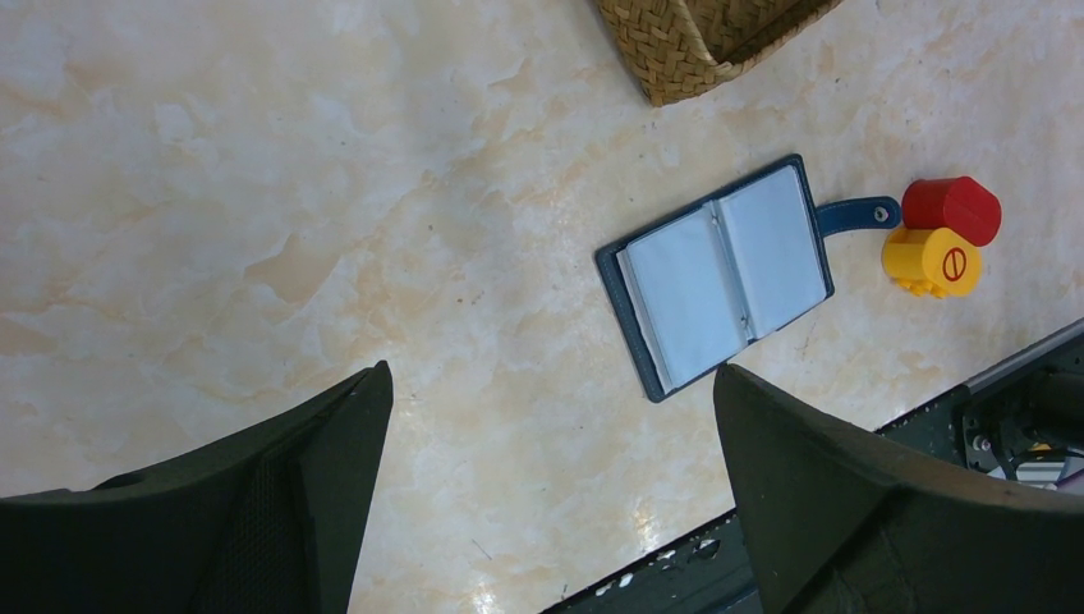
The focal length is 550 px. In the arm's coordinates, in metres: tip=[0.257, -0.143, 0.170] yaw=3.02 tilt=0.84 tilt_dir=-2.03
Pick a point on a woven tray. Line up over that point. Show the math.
Woven tray: at (690, 41)
Going straight down, the gripper lands at: (448, 317)
Offset right in the image ≈ 0.106 m
Offset up in the image ≈ 0.135 m
Image right, in the arm's axes = (cos(yaw), sin(yaw)) = (cos(3.02), sin(3.02)) = (-0.993, 0.121)
Image up, in the arm's axes = (-sin(yaw), cos(yaw)) = (-0.121, -0.993)
Move = offset right × image right + offset up × image up = 0.106 × (-0.993, 0.121) + 0.135 × (-0.121, -0.993) = (-0.122, -0.121) m
Goal = tip + move = (0.257, -0.143) + (-0.122, -0.121) = (0.135, -0.264) m
Length of the move = √((-0.122)² + (-0.121)²) = 0.172 m
Lined up already (within 0.02 m)? 0.172 ≥ 0.02, so no
